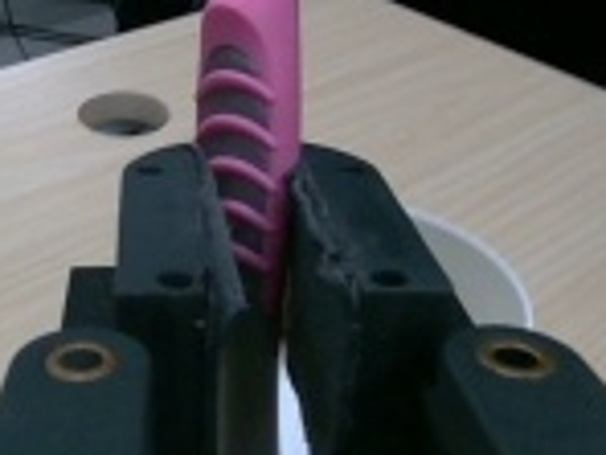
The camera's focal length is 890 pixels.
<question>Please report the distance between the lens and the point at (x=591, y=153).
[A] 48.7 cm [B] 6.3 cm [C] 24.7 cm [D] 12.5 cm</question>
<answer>A</answer>
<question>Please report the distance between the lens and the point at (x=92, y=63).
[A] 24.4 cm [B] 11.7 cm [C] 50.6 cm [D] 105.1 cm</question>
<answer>C</answer>
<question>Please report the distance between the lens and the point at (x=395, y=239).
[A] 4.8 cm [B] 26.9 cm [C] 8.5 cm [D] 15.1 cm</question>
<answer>C</answer>
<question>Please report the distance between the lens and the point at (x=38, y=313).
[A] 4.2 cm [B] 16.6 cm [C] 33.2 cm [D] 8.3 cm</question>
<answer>C</answer>
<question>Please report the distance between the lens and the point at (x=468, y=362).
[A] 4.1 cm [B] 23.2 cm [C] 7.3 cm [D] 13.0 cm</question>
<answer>C</answer>
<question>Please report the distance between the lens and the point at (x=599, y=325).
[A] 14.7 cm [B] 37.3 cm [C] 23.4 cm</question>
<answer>B</answer>
